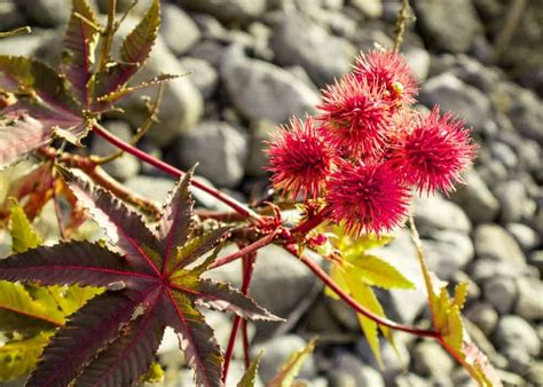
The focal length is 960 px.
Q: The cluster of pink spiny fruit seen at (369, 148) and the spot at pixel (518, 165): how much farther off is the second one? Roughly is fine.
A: The spot at pixel (518, 165) is farther from the camera than the cluster of pink spiny fruit seen at (369, 148) by 0.80 m.
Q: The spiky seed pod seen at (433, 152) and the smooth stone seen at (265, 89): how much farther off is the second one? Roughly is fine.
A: The smooth stone seen at (265, 89) is farther from the camera than the spiky seed pod seen at (433, 152) by 0.59 m.
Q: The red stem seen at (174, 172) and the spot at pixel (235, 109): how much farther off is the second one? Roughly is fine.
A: The spot at pixel (235, 109) is farther from the camera than the red stem seen at (174, 172) by 0.54 m.
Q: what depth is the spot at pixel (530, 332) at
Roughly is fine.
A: The distance between the lens and the spot at pixel (530, 332) is 0.91 m.
